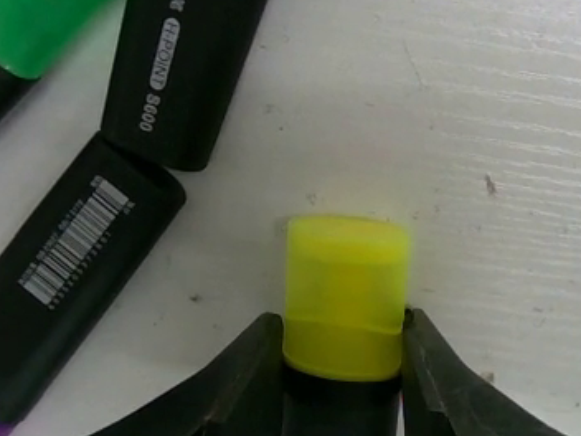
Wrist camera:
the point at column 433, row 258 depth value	141 mm.
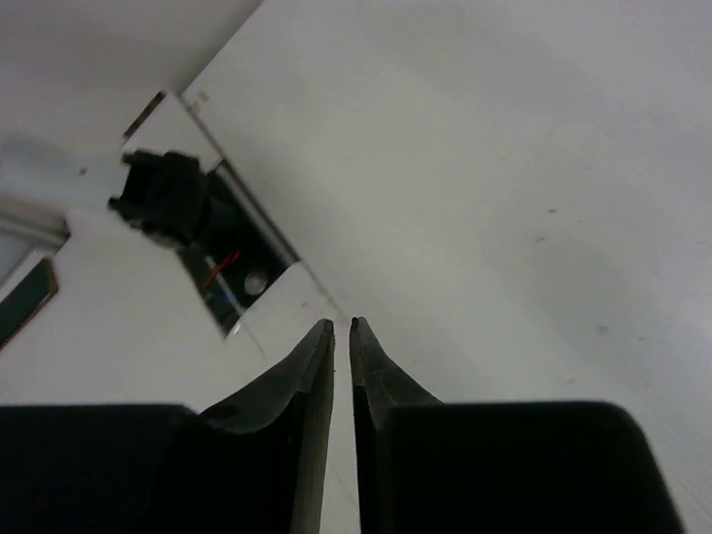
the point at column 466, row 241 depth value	409 mm.
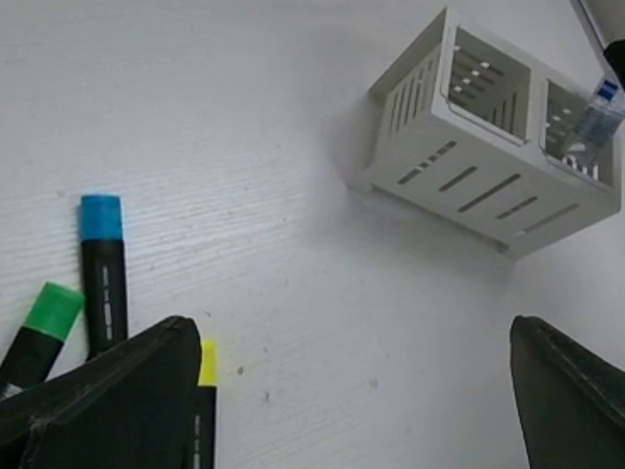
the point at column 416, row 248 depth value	576 mm.
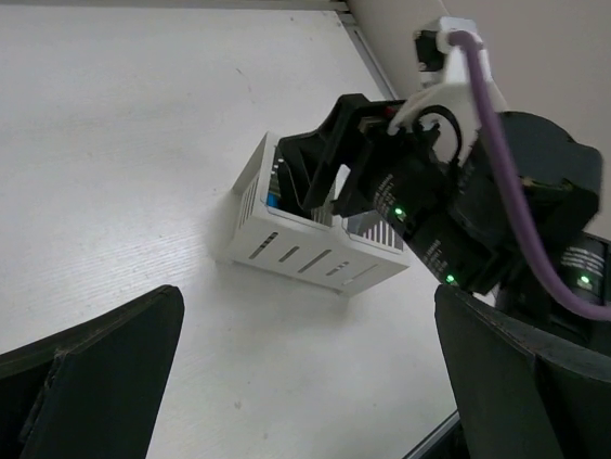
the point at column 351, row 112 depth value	274 mm.
